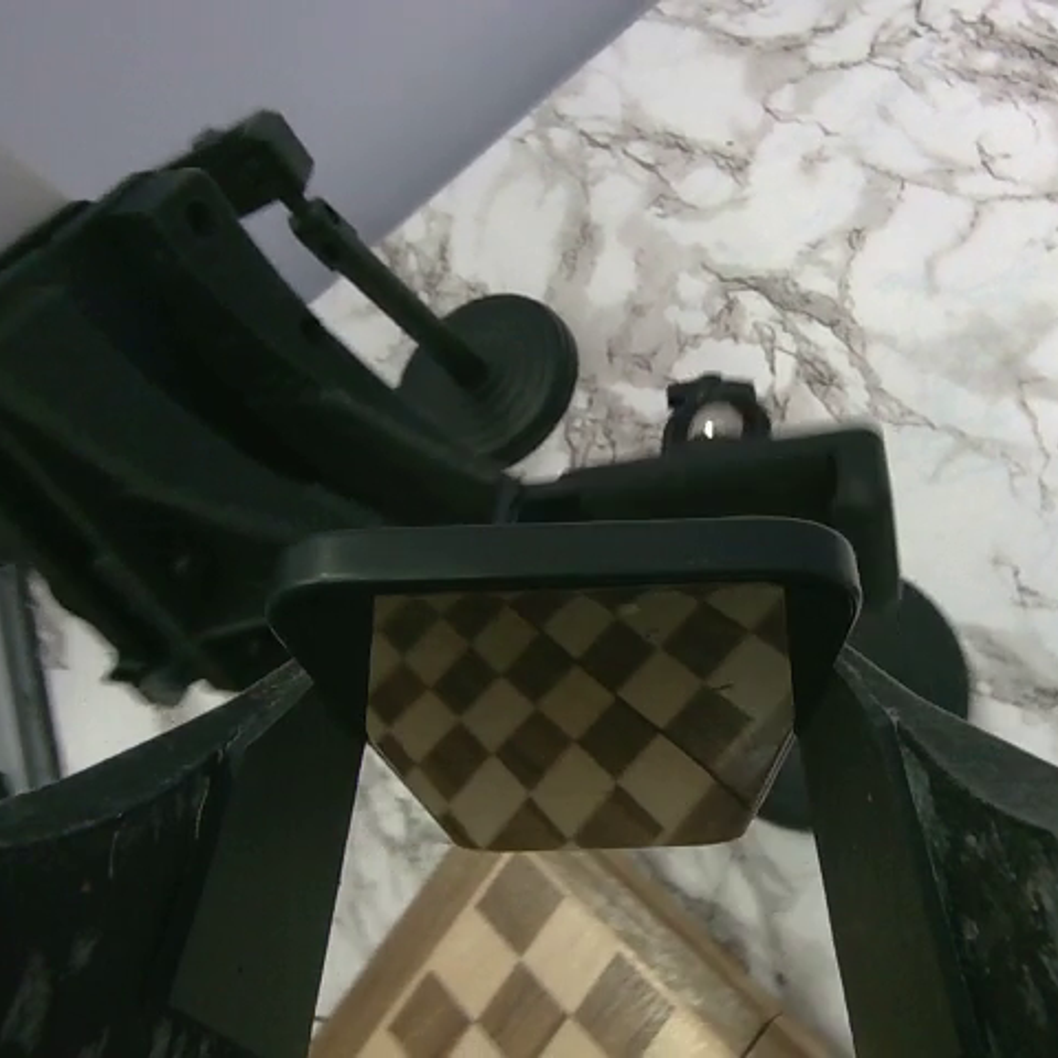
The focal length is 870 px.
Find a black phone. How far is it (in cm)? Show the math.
Position in the image: (587, 684)
Edges: (322, 692), (824, 679)
Size in pixels = sqrt((824 - 322)^2 + (692 - 679)^2) = 502 px
Physical size: about 7.0 cm
Distance from the camera = focal length * physical size / size in pixels = 870 * 7.0 / 502 = 12.1 cm
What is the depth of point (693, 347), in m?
0.448
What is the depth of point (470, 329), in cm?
49.4
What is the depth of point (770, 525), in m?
0.098
